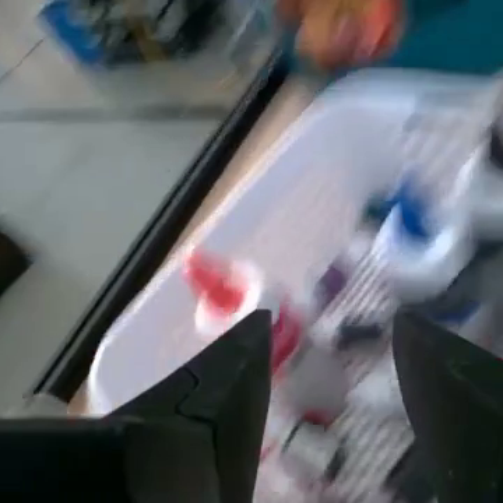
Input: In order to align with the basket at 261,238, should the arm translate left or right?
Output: Going by the photo, left.
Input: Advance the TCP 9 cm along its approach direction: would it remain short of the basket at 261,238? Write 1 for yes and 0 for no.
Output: 1
